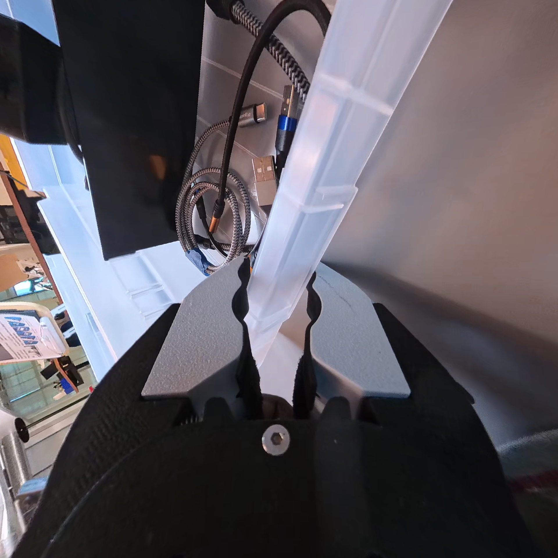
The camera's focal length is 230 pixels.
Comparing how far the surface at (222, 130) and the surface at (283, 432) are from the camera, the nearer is the surface at (283, 432).
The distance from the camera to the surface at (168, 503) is 4.1cm.
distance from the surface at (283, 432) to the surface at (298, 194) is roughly 7.0cm
